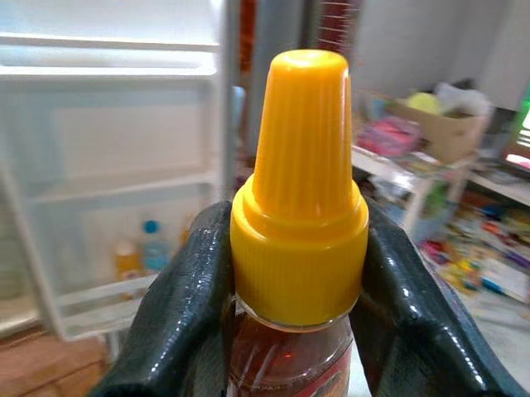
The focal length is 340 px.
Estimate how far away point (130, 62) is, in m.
0.52
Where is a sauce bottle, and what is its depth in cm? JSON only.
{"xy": [297, 198], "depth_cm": 6.0}
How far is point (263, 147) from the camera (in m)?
0.06
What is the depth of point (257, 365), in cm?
8.1
